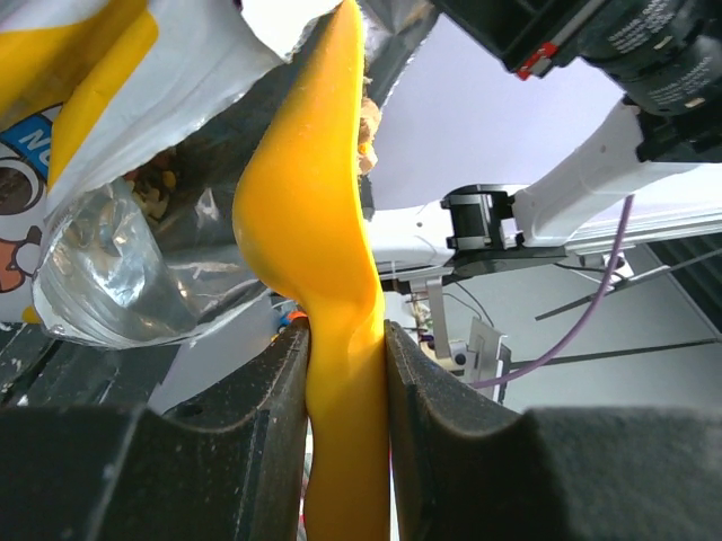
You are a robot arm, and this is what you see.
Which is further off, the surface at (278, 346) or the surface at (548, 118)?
the surface at (548, 118)
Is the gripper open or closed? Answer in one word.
Closed
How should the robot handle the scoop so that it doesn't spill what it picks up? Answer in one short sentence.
Grip the handle firmly and keep the bowl level while moving slowly.
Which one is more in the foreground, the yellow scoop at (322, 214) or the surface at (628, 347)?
the yellow scoop at (322, 214)
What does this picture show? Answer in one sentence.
A gripper with black fingers holds a yellow-orange scoop beside an open plastic bag with a cartoon animal printed on it, with white robot arm parts in the background.
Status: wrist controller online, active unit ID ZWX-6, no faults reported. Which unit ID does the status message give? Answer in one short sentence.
The active unit ID is ZWX-6.
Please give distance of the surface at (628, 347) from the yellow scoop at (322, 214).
3359 millimeters
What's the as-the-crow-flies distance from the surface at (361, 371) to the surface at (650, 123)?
313 millimeters
